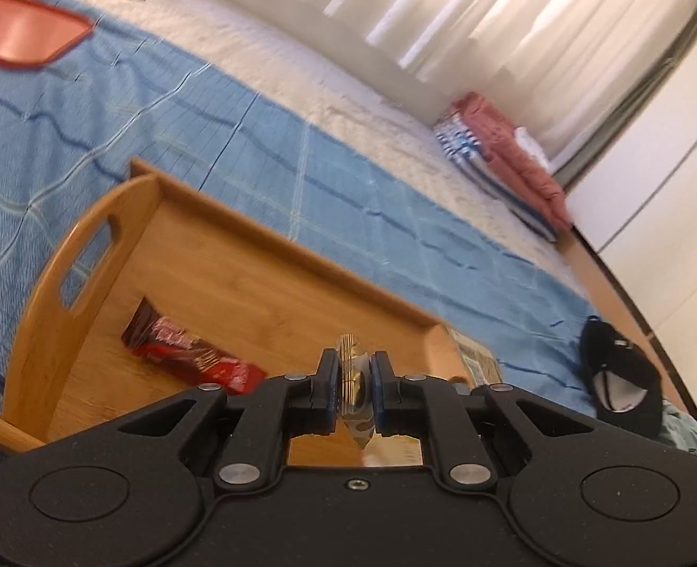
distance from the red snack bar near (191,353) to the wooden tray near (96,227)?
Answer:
0.099 m
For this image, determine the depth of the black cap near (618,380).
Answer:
0.681 m
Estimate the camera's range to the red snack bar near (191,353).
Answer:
0.214 m
